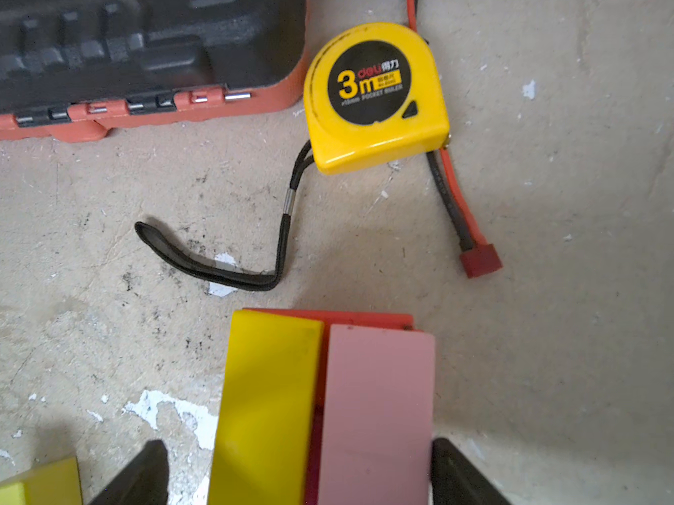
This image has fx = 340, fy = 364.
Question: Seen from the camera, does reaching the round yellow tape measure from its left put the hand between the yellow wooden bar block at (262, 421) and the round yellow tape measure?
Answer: Yes.

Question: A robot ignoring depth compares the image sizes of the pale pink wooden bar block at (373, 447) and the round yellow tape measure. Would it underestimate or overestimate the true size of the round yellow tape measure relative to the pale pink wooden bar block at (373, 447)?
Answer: Underestimate.

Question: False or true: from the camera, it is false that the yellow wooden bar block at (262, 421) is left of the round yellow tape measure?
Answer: False.

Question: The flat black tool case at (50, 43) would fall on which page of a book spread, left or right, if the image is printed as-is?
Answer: Left.

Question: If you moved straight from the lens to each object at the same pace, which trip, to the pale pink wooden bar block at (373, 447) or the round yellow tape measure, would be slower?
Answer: The round yellow tape measure.

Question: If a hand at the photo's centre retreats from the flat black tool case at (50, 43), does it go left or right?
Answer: Right.

